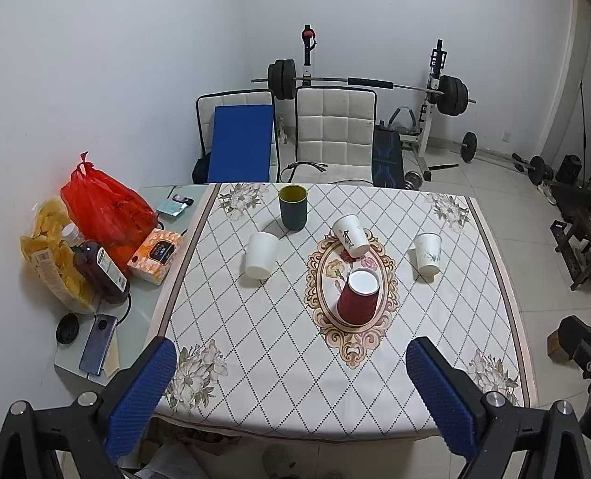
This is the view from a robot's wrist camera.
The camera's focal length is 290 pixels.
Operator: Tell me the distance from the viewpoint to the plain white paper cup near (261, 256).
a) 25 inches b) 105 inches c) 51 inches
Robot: a)
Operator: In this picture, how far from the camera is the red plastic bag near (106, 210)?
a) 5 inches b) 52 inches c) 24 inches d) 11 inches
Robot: c)
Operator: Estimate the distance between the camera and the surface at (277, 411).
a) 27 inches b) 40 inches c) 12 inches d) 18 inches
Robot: d)
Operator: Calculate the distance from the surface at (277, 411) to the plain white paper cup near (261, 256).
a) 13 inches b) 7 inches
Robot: a)
